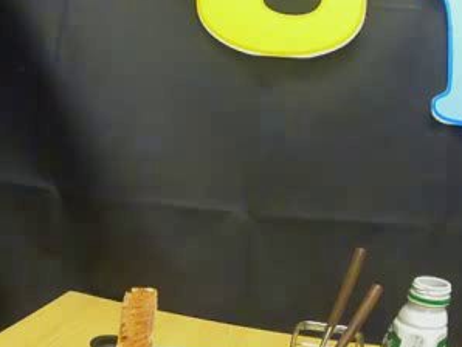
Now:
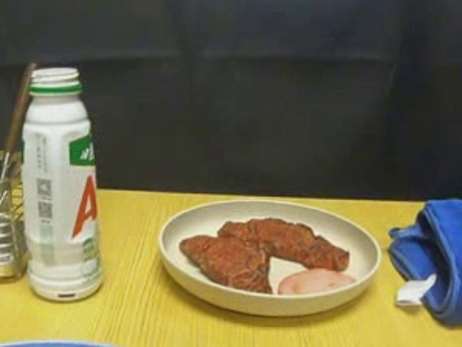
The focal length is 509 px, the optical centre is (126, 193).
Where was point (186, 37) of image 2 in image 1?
[440, 203]
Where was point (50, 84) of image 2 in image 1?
[431, 290]
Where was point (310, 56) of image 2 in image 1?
out of view
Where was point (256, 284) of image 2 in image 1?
out of view
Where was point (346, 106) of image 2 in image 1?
out of view
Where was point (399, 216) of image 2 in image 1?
out of view
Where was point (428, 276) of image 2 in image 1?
out of view
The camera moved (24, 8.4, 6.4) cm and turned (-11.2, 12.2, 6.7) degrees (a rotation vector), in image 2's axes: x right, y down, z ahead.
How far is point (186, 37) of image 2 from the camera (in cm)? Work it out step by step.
In image 1: (440, 203)
Lens distortion: too large to triangulate
Estimated depth ≈ 69.7 cm
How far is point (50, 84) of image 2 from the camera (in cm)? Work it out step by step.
In image 1: (431, 290)
Lens distortion: too large to triangulate
Estimated depth ≈ 37.2 cm
